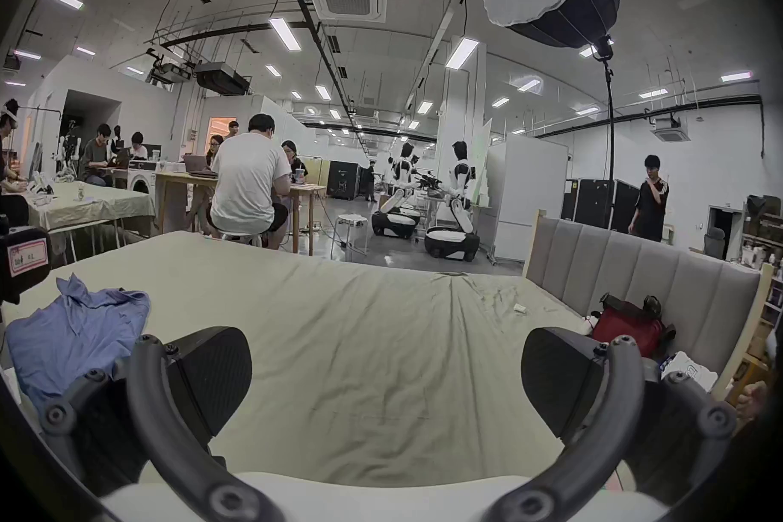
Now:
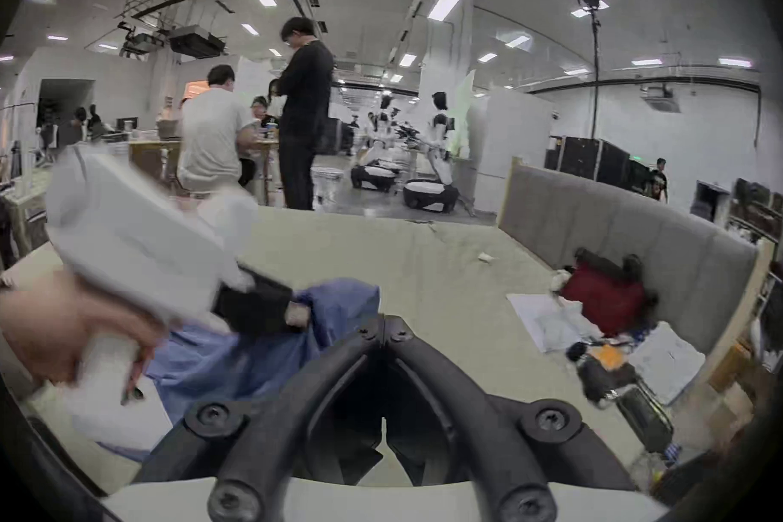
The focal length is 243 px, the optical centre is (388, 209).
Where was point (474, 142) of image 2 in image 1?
[493, 190]
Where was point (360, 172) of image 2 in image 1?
[382, 220]
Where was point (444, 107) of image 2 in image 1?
[464, 156]
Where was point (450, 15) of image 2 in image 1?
[466, 63]
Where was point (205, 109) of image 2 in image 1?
[243, 153]
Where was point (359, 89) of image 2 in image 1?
[377, 135]
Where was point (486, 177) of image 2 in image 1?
[506, 224]
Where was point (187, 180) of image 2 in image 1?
[221, 220]
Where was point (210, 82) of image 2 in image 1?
[250, 127]
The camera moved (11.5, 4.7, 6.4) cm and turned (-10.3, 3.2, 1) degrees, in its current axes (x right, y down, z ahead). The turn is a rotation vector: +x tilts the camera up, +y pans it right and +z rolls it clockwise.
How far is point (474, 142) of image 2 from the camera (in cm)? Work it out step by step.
Same point in image 1: (493, 190)
Lens distortion: small
With the camera's turn undone = (493, 190) rotated by (10.3, -3.2, -1) degrees = (479, 144)
Parallax in x = 479 - 474 = 5 px, too small to triangulate
Depth ~ 328.3 cm
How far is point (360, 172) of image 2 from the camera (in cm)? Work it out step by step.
Same point in image 1: (382, 220)
Lens distortion: small
With the camera's turn undone = (382, 220) rotated by (10.3, -3.2, -1) degrees = (368, 176)
Parallax in x = 368 - 360 = 8 px, too small to triangulate
Depth ~ 369.4 cm
